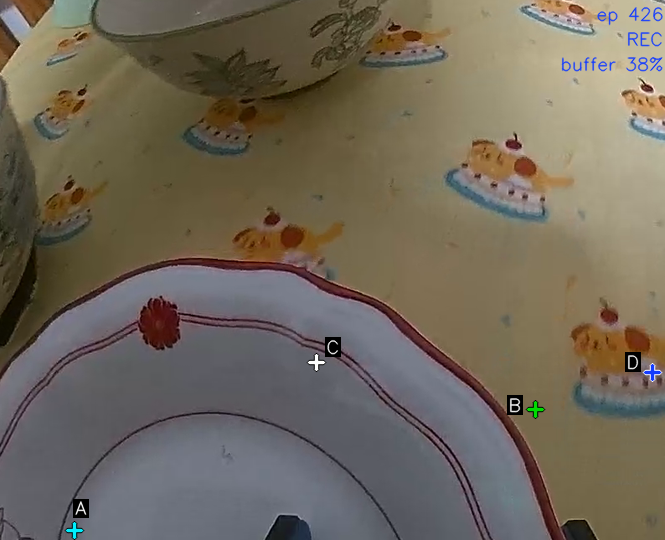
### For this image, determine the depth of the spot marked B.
~5.2 inches

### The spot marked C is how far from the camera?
~4.5 inches

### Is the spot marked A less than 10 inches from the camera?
Yes

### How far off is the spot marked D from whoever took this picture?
~5.1 inches

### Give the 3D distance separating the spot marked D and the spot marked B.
~1.5 inches

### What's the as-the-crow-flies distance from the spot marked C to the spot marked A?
~3.7 inches

